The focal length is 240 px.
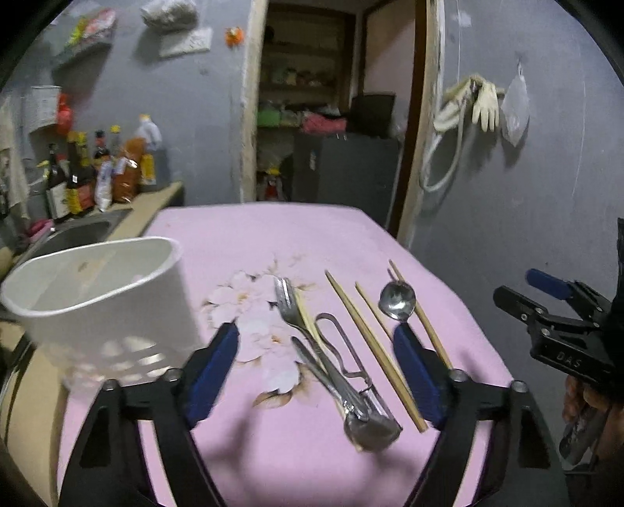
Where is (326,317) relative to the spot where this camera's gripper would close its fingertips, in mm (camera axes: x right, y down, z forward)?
(15, 25, 127)

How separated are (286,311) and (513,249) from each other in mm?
801

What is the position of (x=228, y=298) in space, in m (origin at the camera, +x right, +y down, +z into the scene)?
(-0.099, 0.041, 0.266)

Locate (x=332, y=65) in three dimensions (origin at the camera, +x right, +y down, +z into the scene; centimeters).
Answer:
(16.4, -169.3, 153.6)

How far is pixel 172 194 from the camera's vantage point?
587mm

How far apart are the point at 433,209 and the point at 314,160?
0.650 metres

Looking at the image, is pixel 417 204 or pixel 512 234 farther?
pixel 417 204

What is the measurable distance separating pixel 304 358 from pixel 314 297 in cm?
8.9

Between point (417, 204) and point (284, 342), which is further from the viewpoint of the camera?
point (417, 204)

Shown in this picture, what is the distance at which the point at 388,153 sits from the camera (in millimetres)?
1206

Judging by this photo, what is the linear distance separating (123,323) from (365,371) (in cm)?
19.5

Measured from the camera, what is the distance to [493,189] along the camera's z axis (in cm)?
65.8

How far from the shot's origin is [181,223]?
1.345 ft

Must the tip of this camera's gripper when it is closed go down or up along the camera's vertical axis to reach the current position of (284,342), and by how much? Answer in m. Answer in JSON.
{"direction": "down", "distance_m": 0.042}

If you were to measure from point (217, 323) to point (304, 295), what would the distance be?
10.8cm

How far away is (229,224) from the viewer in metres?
0.415

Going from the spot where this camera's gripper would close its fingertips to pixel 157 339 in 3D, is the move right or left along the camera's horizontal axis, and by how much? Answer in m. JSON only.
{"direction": "left", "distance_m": 0.088}

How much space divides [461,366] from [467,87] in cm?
93.4

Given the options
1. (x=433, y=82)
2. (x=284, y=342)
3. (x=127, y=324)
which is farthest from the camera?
(x=433, y=82)

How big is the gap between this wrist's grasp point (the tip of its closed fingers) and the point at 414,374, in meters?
0.064

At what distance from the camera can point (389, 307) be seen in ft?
0.842

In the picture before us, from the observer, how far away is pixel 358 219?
497 millimetres

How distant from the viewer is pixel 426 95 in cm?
73.3

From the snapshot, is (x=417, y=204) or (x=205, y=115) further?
(x=417, y=204)

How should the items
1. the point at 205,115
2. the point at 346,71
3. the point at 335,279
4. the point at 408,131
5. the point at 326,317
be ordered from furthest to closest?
the point at 346,71 > the point at 408,131 > the point at 205,115 > the point at 335,279 > the point at 326,317

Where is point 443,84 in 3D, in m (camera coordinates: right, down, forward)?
(0.538, -0.740, 0.674)

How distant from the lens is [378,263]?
35.3 centimetres
